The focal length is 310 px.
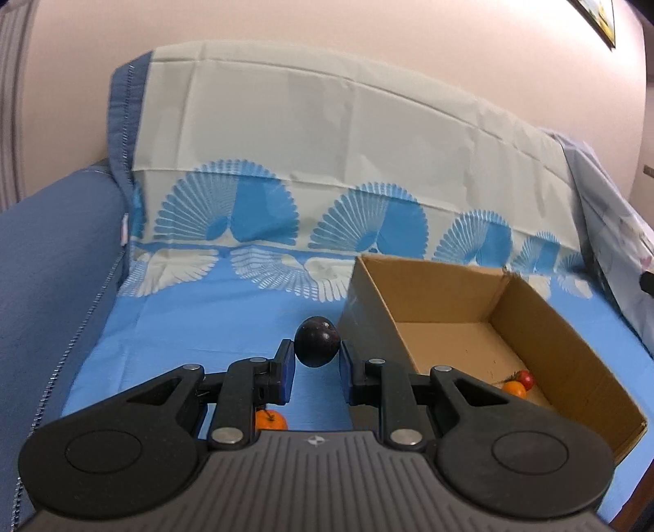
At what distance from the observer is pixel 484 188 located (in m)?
0.65

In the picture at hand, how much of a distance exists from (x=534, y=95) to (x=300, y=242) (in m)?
0.95

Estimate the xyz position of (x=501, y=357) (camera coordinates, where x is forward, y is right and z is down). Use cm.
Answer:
(39.0, 27.8, 12.6)

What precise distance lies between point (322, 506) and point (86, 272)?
0.41 metres

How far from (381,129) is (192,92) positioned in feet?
1.22

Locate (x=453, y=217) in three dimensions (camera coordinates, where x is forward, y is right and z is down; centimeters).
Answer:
(65.7, 31.7, -13.5)

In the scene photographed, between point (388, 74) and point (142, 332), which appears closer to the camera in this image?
point (142, 332)

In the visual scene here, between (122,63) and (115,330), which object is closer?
(115,330)

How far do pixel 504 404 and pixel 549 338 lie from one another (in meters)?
0.40

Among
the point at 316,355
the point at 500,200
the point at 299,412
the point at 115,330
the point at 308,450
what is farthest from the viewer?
the point at 500,200

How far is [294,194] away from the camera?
55.2 cm

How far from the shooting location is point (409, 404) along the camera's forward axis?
7.4 centimetres

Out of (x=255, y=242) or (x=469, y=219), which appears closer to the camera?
(x=255, y=242)

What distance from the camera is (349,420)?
12.24 inches

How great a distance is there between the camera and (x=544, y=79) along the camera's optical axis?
2.235 feet

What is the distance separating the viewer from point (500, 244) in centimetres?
71.1

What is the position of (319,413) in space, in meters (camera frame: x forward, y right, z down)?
(0.313, 0.001, 0.153)

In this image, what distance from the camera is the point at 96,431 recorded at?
0.05 m

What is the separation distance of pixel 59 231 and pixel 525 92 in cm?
122.0

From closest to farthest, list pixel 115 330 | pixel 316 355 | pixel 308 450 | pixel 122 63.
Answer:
pixel 308 450, pixel 316 355, pixel 115 330, pixel 122 63

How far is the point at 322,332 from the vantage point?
0.477 ft

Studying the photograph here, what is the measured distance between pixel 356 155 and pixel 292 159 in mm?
126

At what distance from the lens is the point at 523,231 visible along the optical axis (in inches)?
28.41
